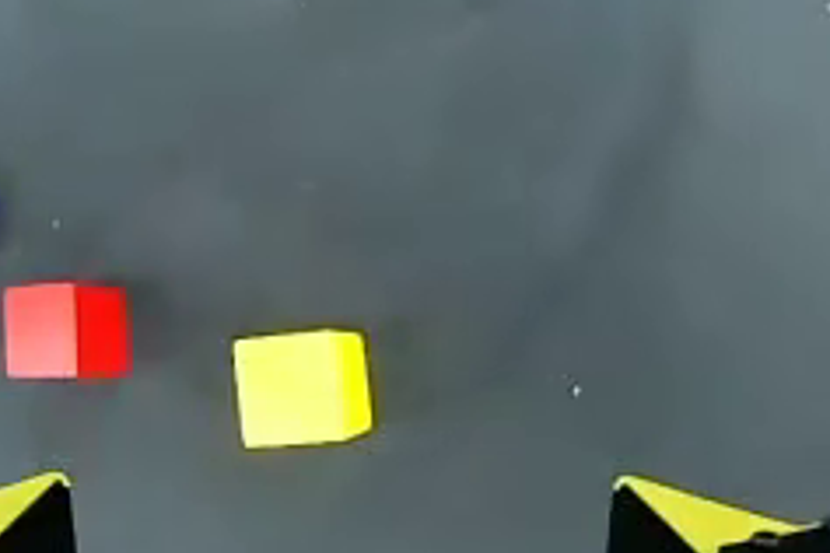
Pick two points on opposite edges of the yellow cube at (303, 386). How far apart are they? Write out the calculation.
Physical size ≈ 3.0 cm
Edge pixels: (298, 334), (309, 446)
Apparent size = √((309 − 298)² + (446 − 334)²) = 113 px
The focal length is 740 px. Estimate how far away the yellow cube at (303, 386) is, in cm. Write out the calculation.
Depth = focal length × physical size / apparent size = 740 × 3.0 / 113 = 19.6 cm
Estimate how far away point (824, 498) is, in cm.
17.3
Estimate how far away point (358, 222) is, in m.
0.228
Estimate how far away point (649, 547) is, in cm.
9.2
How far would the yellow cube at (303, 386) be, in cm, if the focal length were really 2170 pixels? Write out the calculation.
Depth = focal length × physical size / apparent size = 2170 × 3.0 / 113 = 57.6 cm
